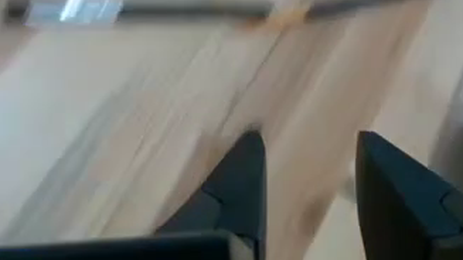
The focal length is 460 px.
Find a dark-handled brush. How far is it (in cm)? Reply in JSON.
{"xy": [75, 9], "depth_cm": 22.2}
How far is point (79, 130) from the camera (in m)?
0.213
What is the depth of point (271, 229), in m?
0.239
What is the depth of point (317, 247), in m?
0.247
